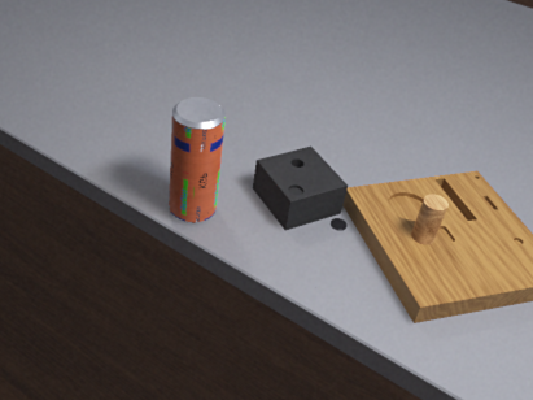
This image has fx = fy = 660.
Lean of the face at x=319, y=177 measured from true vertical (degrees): 90 degrees
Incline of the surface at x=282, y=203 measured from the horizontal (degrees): 89 degrees
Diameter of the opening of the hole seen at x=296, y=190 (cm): 1.7 cm
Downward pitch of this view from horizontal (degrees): 41 degrees
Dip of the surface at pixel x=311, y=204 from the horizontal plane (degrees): 90 degrees
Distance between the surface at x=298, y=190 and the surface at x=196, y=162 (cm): 12.6 cm
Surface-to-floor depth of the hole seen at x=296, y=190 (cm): 0.4 cm
